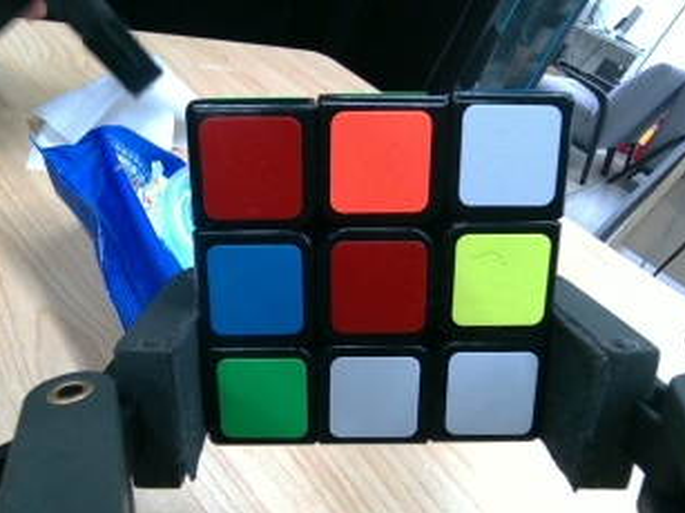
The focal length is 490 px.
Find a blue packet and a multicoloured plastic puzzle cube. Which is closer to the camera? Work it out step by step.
Blue packet: at (117, 177), depth: about 19.0 cm
Multicoloured plastic puzzle cube: at (378, 199), depth: about 7.6 cm
Depths: 7.6 < 19.0
Answer: multicoloured plastic puzzle cube
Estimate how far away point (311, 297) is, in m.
0.079
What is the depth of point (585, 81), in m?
3.006
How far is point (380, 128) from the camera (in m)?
0.073
